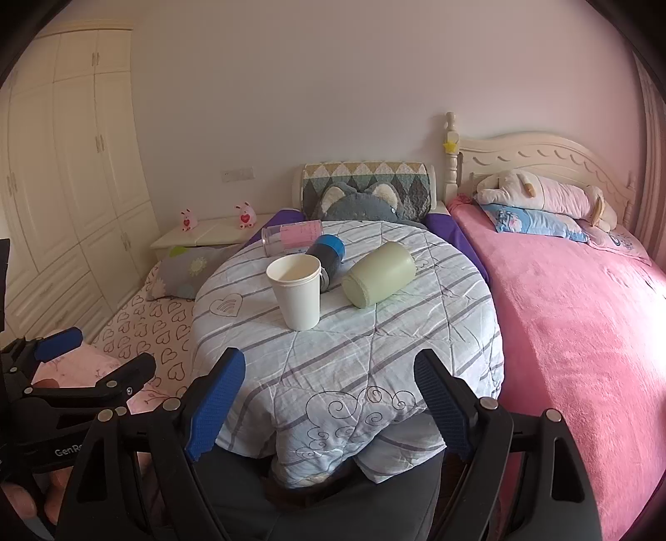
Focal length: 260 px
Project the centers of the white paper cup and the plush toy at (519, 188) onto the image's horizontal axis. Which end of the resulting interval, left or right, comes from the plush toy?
right

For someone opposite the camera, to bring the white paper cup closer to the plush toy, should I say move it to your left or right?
left

